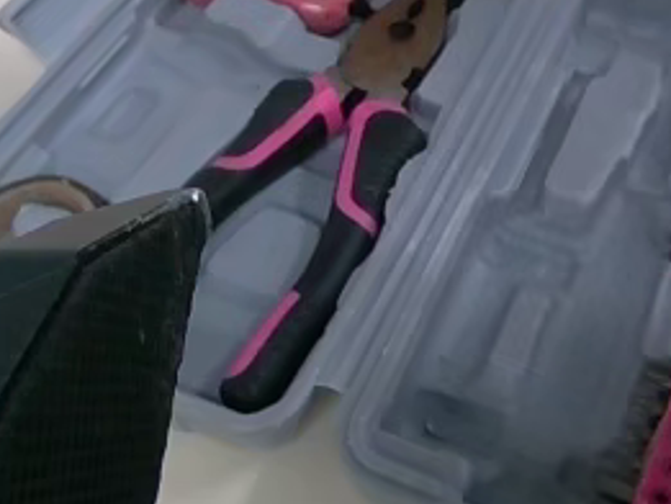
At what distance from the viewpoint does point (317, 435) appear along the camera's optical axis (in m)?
0.251

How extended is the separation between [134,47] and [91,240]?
0.820 ft

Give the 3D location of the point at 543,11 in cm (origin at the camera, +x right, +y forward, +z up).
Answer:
(6.6, 31.2, 7.7)

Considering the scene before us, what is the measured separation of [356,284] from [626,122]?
9.6cm

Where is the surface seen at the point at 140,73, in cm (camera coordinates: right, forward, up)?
(-5.9, 31.5, 5.5)

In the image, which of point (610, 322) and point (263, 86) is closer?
point (610, 322)

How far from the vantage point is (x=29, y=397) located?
68mm

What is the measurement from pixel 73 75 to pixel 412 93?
3.99 inches

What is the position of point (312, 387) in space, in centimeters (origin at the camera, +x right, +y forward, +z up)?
(-0.5, 24.9, -3.1)

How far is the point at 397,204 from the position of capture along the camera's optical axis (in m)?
0.278

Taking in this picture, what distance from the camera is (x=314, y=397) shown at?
0.837 feet

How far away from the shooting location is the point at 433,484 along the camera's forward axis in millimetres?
231

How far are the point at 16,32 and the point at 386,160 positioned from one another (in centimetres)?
11.7

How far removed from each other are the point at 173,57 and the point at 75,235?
0.242 meters

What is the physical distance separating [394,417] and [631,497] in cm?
5.8

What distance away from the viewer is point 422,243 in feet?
0.877

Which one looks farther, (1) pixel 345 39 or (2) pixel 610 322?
(1) pixel 345 39

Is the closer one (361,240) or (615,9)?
(361,240)

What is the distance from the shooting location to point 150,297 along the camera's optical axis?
0.295 ft

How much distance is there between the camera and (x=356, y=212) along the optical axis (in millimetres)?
271

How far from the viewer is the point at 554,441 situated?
0.793ft
